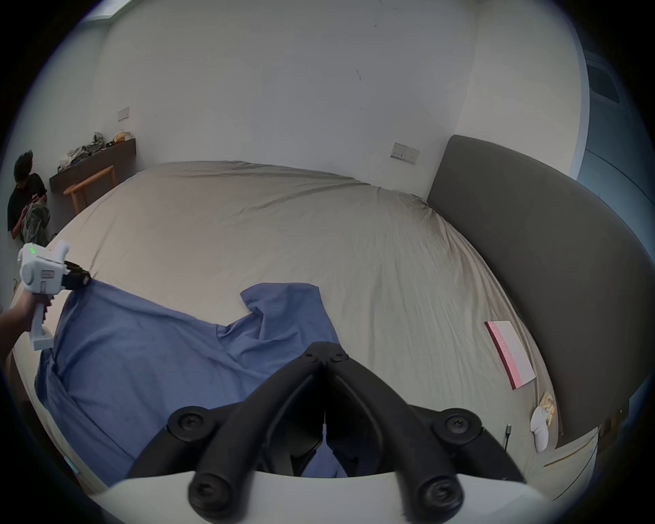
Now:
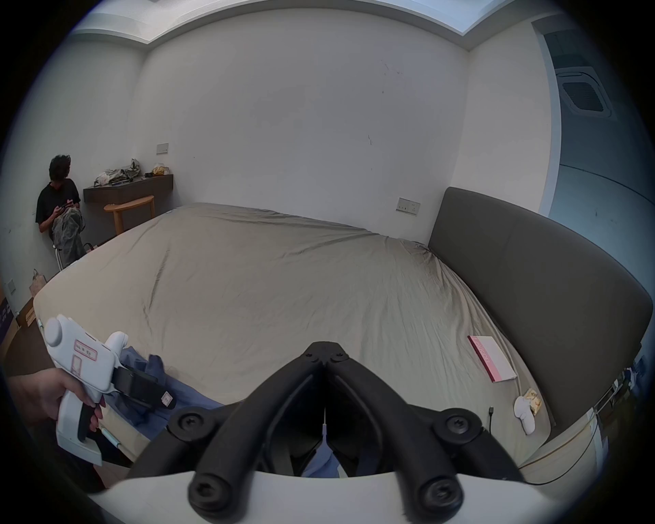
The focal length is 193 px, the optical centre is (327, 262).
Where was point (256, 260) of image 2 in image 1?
[205, 220]
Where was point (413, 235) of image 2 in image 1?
[410, 187]
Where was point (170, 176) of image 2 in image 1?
[132, 141]
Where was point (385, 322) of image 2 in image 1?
[378, 305]
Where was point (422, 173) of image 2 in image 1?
[422, 117]
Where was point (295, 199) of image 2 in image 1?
[269, 146]
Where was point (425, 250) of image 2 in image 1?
[424, 205]
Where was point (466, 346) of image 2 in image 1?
[484, 337]
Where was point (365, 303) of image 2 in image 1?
[349, 274]
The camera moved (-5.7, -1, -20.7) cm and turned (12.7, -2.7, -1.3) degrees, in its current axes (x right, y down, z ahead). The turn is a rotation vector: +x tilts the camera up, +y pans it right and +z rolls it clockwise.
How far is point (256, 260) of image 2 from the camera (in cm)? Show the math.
Match in image 1: (205, 220)
Lens distortion: too large to triangulate
Depth ≈ 74.7 cm
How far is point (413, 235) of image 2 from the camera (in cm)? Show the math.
Match in image 1: (410, 187)
Lens distortion: too large to triangulate
Depth ≈ 142.1 cm
